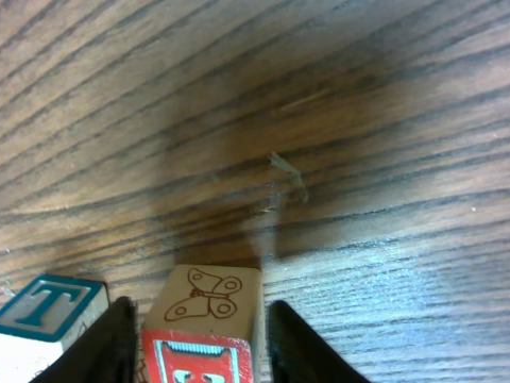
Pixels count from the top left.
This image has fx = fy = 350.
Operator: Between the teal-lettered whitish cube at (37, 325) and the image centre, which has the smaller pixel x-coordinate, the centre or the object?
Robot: the object
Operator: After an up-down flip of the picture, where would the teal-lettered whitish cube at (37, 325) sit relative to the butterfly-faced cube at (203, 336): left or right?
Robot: left
